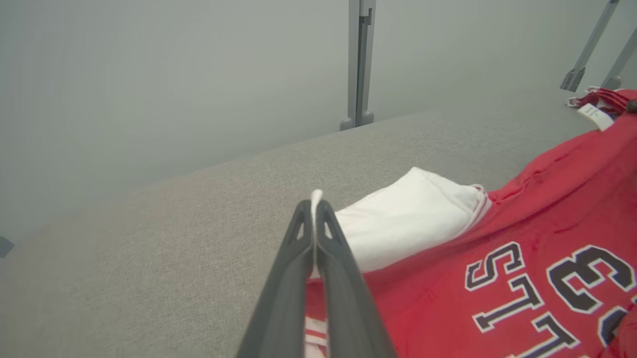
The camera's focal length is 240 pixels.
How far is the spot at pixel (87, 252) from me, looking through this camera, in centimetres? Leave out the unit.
26.5
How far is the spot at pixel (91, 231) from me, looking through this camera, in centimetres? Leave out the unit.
29.0
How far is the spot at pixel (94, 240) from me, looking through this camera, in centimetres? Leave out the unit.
27.7
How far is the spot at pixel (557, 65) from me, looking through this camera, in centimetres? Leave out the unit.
87.3
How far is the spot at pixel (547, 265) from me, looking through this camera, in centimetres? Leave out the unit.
20.0
